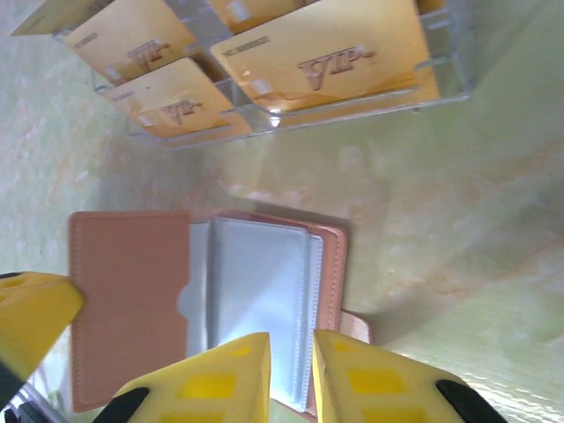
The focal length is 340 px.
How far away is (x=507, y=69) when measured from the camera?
0.415 ft

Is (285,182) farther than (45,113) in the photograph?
No

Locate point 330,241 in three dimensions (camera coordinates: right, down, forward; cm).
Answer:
(2.3, 1.5, 17.2)

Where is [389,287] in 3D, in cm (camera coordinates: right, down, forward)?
(4.7, 3.4, 15.5)

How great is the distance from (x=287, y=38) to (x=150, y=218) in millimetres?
107

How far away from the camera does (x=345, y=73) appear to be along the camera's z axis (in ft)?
0.462

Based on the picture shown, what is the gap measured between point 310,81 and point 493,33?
0.236 feet

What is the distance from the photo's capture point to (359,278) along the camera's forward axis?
0.538 feet

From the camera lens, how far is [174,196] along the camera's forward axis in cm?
24.9

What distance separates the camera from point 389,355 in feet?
0.243

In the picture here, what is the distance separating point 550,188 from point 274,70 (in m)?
0.117

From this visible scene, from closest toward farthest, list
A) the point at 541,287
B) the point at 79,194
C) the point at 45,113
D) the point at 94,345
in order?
1. the point at 541,287
2. the point at 94,345
3. the point at 79,194
4. the point at 45,113

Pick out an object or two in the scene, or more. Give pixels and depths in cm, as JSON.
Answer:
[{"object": "card holder", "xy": [133, 291], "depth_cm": 17.7}, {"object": "golden VIP cards", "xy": [326, 63], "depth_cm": 13.9}]

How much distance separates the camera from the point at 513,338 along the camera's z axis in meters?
0.127

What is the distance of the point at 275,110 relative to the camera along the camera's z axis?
6.88 inches

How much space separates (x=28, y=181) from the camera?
43.1cm

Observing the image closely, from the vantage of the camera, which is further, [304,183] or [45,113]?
[45,113]

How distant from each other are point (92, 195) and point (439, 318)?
1.029ft
